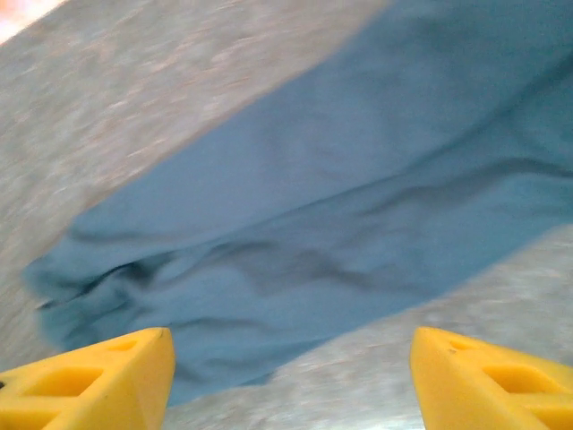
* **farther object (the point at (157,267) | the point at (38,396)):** the point at (157,267)
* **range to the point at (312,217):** 276 millimetres
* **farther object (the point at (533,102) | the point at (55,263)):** the point at (55,263)
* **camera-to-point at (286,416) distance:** 275 millimetres
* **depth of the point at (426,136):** 250 millimetres
